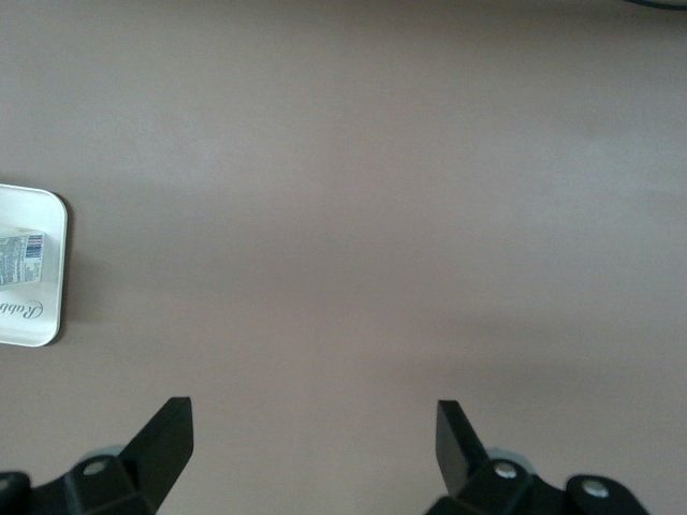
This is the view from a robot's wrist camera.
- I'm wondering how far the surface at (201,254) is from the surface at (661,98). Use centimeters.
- 67.0 centimeters
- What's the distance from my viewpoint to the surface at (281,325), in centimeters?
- 59.2 centimeters
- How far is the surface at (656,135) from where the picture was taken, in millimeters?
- 569 millimeters
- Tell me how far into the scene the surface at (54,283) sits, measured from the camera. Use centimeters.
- 57.4 centimeters
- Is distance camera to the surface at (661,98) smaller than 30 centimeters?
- no
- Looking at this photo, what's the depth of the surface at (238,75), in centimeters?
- 55.4 centimeters
